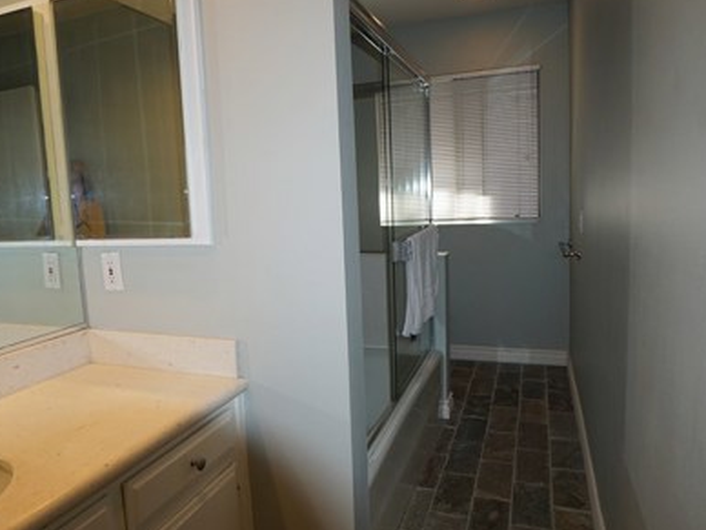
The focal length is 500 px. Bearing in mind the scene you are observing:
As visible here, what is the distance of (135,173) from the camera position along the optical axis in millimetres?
1634

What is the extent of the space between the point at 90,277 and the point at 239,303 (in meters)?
0.60

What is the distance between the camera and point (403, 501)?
7.29 feet

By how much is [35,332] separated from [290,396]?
876 millimetres

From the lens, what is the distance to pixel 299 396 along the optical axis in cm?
152

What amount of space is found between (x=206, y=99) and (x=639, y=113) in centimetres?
122

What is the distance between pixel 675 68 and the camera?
3.38 feet

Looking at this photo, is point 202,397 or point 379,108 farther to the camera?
point 379,108

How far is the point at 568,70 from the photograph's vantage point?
3649mm

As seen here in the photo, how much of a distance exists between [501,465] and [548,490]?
10.9 inches

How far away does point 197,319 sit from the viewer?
160cm

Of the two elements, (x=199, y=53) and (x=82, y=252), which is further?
(x=82, y=252)

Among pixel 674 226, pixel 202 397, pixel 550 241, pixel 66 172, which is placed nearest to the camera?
pixel 674 226

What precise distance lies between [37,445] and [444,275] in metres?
2.42

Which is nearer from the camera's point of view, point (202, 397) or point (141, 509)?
point (141, 509)

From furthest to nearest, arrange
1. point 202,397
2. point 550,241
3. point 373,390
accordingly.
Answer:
point 550,241, point 373,390, point 202,397

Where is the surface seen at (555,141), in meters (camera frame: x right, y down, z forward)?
(1.52, -0.94, 3.83)

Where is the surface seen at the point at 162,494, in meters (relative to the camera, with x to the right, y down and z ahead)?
(-0.47, 0.56, 1.22)

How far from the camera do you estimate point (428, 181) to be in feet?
11.2

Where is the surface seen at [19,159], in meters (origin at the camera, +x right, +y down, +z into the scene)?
(-1.15, -0.36, 1.67)

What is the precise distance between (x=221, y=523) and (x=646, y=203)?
146cm

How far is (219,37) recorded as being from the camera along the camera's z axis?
57.0 inches

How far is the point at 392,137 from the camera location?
8.63 ft
